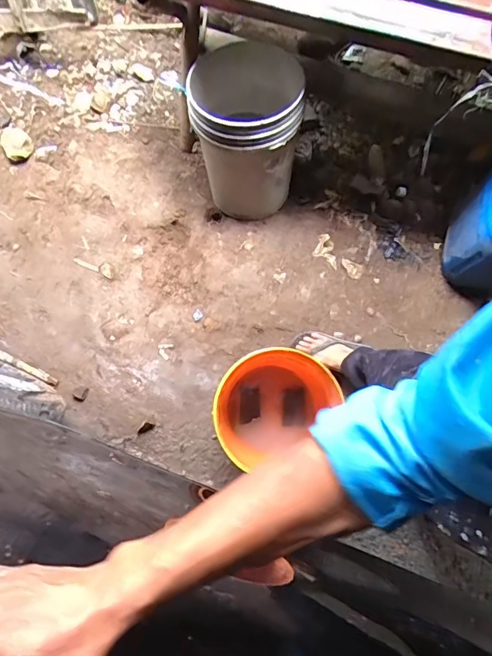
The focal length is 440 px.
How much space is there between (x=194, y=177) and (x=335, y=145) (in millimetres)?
484

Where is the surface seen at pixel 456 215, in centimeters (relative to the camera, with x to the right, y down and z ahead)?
(62.6, -33.6, 130.7)

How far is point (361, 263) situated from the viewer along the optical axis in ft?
4.561

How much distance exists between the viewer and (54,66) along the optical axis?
1593mm

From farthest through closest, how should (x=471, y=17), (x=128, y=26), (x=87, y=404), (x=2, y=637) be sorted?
(x=128, y=26) → (x=87, y=404) → (x=471, y=17) → (x=2, y=637)

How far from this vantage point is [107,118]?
5.038 feet

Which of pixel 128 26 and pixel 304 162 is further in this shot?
pixel 128 26

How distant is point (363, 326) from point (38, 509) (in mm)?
1034

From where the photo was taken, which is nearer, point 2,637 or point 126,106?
point 2,637

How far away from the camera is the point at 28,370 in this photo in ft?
4.496

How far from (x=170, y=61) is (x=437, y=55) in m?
1.053

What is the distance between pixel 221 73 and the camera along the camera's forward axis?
1.157 metres

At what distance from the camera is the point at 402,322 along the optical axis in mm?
1354

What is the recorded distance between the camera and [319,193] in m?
1.469

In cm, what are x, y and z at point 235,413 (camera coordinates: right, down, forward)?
(-3.3, 25.5, 131.4)

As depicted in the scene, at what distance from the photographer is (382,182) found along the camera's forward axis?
1422mm

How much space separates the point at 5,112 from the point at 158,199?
2.188 ft

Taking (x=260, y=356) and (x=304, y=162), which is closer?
(x=260, y=356)

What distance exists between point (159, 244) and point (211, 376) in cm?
47.0

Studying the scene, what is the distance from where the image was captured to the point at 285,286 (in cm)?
138.5

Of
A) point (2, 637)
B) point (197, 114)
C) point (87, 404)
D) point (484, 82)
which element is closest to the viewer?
point (2, 637)

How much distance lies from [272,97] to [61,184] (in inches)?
30.03

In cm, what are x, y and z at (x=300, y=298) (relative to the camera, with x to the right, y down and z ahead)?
(17.3, -9.3, 139.0)
